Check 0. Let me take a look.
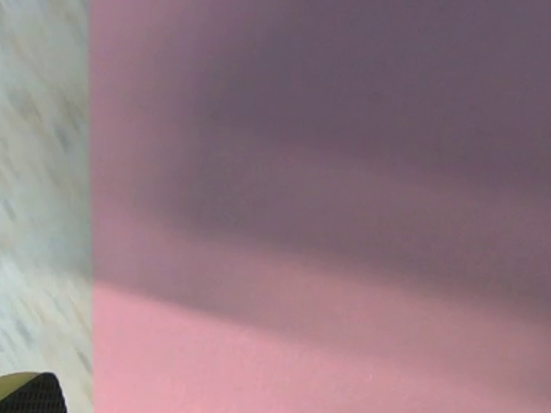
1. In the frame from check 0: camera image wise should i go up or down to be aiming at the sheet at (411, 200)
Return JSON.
{"estimate": "up"}
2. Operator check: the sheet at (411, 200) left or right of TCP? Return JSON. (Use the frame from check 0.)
{"estimate": "right"}
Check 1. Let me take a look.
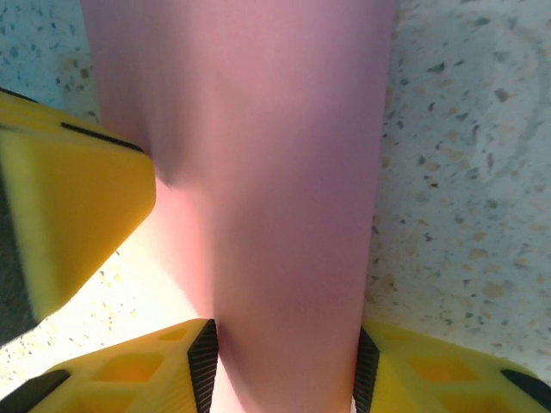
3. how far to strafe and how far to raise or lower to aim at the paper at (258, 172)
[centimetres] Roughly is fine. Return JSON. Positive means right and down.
{"right_cm": -1, "down_cm": -4}
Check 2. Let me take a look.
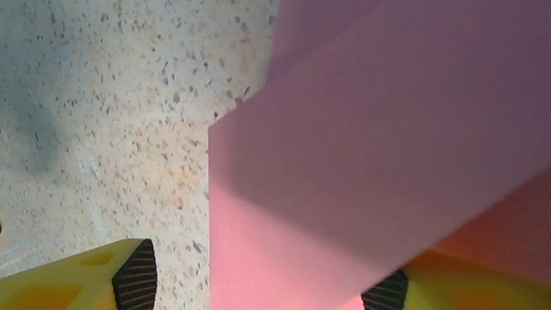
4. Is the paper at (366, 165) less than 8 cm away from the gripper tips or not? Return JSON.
{"estimate": true}
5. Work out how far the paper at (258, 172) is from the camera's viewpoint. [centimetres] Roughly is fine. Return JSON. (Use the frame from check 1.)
{"estimate_cm": 8}
